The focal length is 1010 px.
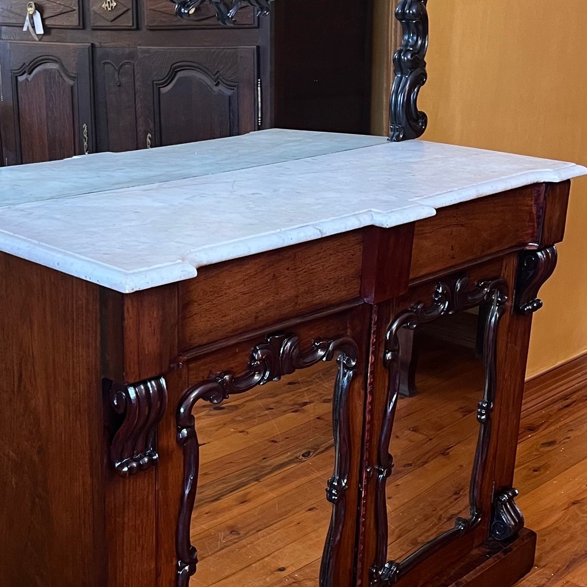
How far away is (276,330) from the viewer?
58.0 inches

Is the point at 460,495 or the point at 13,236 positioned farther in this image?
the point at 460,495

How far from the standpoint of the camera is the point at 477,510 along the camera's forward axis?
6.94 ft

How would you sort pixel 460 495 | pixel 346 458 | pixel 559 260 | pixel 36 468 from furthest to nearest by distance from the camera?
pixel 559 260 > pixel 460 495 > pixel 346 458 > pixel 36 468

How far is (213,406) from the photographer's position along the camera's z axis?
1.45m

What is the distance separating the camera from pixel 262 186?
1678 mm

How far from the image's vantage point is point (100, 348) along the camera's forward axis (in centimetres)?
127

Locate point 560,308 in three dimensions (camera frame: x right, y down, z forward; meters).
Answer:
(0.83, 0.05, 3.20)

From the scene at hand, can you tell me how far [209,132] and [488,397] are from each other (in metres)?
0.77

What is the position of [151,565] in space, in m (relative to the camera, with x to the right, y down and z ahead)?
(-0.20, 0.39, 1.41)

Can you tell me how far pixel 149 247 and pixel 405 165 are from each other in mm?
773

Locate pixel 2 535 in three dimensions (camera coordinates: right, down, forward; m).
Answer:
(-0.46, 0.38, 1.54)

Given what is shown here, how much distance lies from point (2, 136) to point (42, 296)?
0.31 meters

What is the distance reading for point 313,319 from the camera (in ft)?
5.02

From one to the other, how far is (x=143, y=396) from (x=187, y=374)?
0.12m

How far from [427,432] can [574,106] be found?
4.65 feet

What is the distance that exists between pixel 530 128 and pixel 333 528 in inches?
58.7

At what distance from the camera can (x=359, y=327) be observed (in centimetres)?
163

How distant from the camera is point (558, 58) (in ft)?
9.26

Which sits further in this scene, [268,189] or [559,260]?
[559,260]

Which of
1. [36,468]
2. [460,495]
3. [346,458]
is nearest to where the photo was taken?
[36,468]

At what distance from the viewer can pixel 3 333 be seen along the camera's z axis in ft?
4.68

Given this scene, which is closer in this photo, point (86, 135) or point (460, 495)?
point (86, 135)
